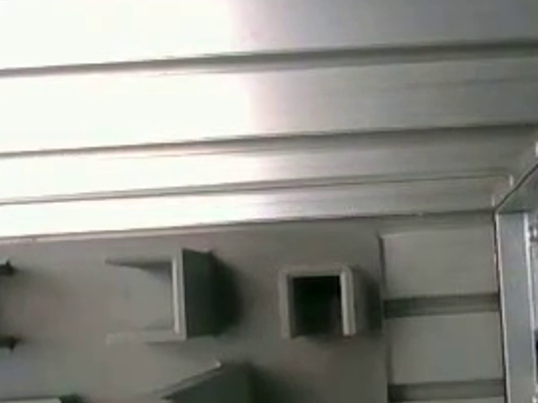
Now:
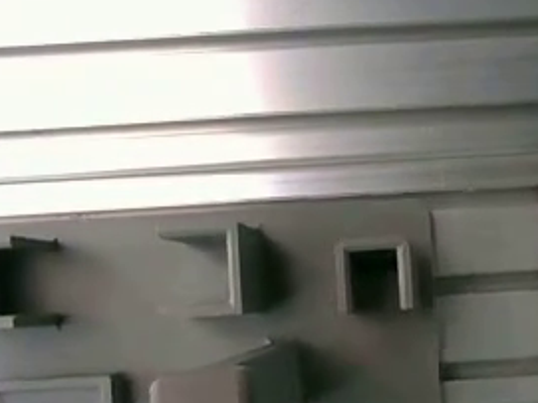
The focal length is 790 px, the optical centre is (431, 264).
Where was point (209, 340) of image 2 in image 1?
[163, 362]
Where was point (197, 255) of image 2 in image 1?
[149, 278]
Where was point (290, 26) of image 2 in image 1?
[242, 51]
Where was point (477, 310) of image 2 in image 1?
[426, 333]
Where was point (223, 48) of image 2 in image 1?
[175, 73]
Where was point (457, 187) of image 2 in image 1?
[407, 210]
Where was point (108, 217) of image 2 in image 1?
[60, 240]
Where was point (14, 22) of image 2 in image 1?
out of view
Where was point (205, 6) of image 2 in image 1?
[157, 31]
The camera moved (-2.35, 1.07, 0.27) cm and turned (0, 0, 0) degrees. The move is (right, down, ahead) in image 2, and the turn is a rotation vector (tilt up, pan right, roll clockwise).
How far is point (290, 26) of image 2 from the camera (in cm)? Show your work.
In image 1: (242, 51)
Lens distortion: small
Without the rotation = (242, 51) rotated by (0, 0, 0) degrees = (242, 51)
Parallax in x = 242 - 290 = -48 px
Pixels from centre = 242 - 431 = -189 px
Depth = (focal length × move right - pixels from centre × move ahead) / parallax = (790 × (-2.35) - (-189) × 0.27) / (-48) = (-1856.5 - (-51.03)) / (-48) = -1805.47 / (-48) = 37.6 cm
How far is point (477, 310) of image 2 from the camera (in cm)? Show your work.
In image 1: (426, 333)
Lens distortion: small
Without the rotation = (426, 333) rotated by (0, 0, 0) degrees = (426, 333)
Parallax in x = 426 - 477 = -51 px
Pixels from centre = 426 - 431 = -5 px
Depth = (focal length × move right - pixels from centre × move ahead) / parallax = (790 × (-2.35) - (-5) × 0.27) / (-51) = (-1856.5 - (-1.35)) / (-51) = -1855.15 / (-51) = 36.4 cm
